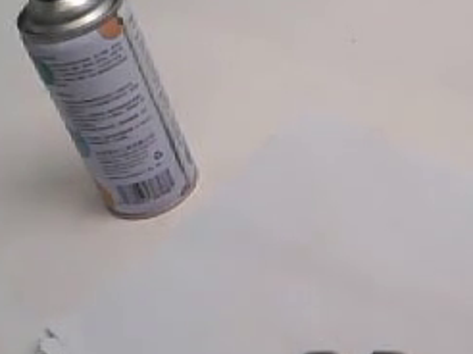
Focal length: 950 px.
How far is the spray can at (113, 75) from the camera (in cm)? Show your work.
Physical size: about 5.6 cm
Edges: (56, 104), (149, 58)
Size in pixels = sqrt((149 - 56)^2 + (104 - 58)^2) = 104 px
Distance from the camera = focal length * physical size / size in pixels = 950 * 5.6 / 104 = 51.2 cm
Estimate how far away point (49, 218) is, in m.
0.597
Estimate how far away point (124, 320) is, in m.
0.516
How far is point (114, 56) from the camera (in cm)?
49.9
